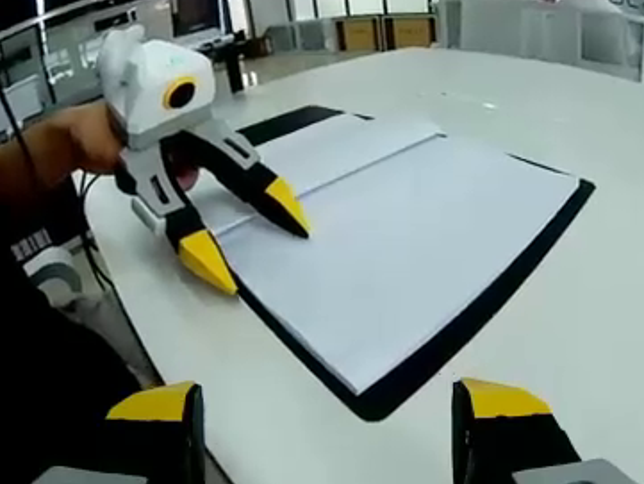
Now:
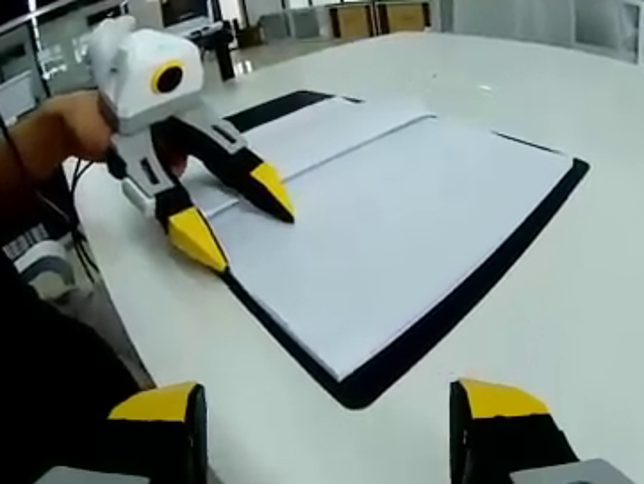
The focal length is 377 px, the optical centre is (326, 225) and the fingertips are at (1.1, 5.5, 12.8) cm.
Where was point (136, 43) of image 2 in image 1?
[147, 56]
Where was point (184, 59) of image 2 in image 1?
[197, 75]
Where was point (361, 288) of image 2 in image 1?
[377, 304]
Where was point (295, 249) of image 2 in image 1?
[310, 263]
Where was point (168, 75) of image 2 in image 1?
[181, 91]
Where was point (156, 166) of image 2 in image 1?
[166, 185]
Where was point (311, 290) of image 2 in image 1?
[327, 306]
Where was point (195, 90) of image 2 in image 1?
[206, 104]
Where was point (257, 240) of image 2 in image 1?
[271, 255]
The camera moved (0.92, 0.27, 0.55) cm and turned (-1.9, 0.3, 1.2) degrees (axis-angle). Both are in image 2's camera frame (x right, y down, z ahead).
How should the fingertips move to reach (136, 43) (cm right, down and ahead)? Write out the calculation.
In image 1: (147, 56)
Lens distortion: too large to triangulate
Estimated depth ≈ 21.9 cm
Right of the camera ≈ -13.4 cm
Down from the camera ≈ -12.8 cm
Offset = (right, down, depth) - fingertips = (-13.4, -12.8, 21.9) - (1.1, 5.5, 12.8) = (-14.5, -18.3, 9.1) cm
Between the fingers? no
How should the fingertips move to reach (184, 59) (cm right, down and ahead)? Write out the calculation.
In image 1: (197, 75)
Lens distortion: too large to triangulate
Estimated depth ≈ 23.3 cm
Right of the camera ≈ -9.9 cm
Down from the camera ≈ -11.6 cm
Offset = (right, down, depth) - fingertips = (-9.9, -11.6, 23.3) - (1.1, 5.5, 12.8) = (-11.0, -17.1, 10.5) cm
Between the fingers? no
